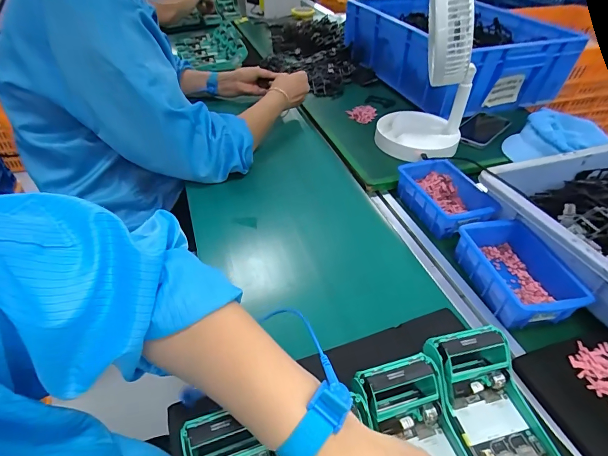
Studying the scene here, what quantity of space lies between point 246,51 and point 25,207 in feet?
2.844

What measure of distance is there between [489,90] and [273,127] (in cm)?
44.3

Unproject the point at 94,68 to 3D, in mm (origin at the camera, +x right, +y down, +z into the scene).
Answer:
(-313, -239, 524)

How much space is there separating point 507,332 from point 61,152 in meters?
0.750

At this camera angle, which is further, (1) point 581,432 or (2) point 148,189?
(2) point 148,189

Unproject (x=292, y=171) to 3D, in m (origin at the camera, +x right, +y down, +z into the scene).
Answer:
(-0.026, -0.115, 0.743)

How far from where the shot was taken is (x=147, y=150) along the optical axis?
632 millimetres

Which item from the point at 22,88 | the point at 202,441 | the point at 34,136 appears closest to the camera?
the point at 202,441

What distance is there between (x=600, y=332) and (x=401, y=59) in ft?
2.157

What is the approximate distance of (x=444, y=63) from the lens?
549 mm

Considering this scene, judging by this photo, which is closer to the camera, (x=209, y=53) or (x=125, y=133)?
(x=125, y=133)

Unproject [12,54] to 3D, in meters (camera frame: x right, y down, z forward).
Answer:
(-0.454, -0.270, 0.539)

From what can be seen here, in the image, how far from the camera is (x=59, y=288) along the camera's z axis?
0.711ft

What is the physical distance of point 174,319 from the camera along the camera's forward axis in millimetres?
263

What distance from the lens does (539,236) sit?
0.498 m

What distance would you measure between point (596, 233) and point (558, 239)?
7.4 centimetres

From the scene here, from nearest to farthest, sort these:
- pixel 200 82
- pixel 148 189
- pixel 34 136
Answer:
pixel 34 136
pixel 148 189
pixel 200 82

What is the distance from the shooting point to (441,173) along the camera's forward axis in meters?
0.629

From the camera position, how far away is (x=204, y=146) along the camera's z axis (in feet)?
2.054

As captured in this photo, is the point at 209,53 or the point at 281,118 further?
the point at 209,53

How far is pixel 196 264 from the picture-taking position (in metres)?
0.307

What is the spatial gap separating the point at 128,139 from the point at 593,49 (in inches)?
46.05

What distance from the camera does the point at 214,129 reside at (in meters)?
0.606
